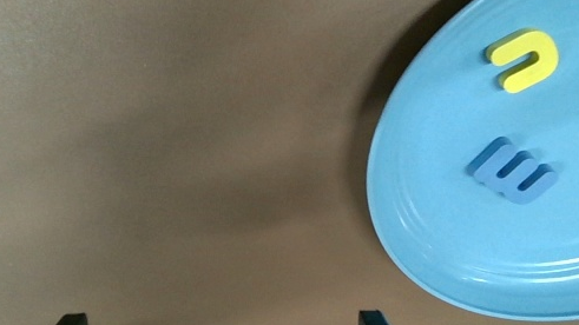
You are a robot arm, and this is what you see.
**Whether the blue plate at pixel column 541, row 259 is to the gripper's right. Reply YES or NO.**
YES.

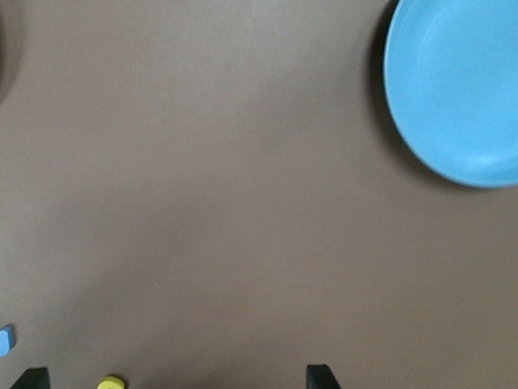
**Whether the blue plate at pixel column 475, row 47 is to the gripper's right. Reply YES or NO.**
YES.

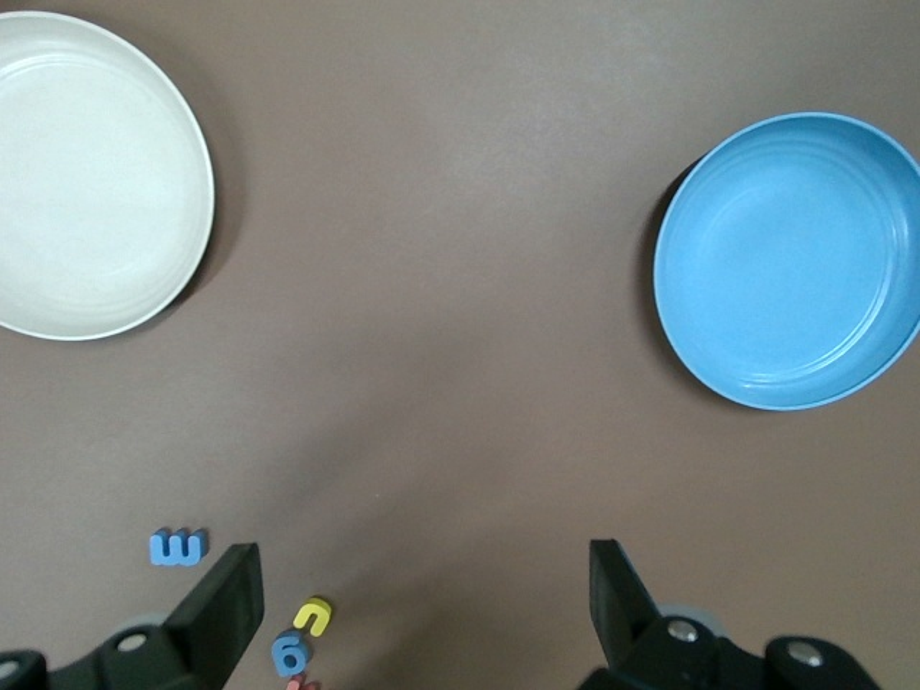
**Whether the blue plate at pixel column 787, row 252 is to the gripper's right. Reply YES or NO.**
YES.

